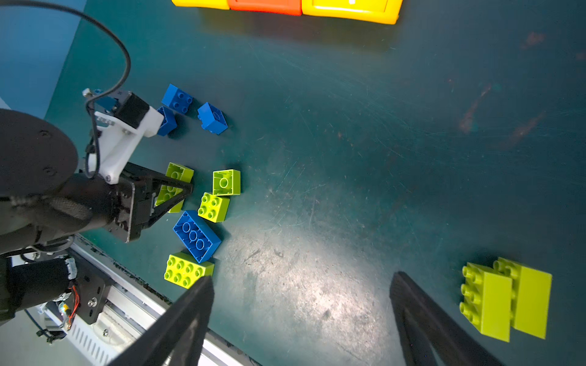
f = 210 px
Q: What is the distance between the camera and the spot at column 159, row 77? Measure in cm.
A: Around 37.3 cm.
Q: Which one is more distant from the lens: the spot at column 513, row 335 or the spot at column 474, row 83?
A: The spot at column 474, row 83.
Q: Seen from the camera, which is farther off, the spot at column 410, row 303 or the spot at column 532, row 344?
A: The spot at column 532, row 344.
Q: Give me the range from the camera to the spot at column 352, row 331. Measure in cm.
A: Around 23.0 cm.
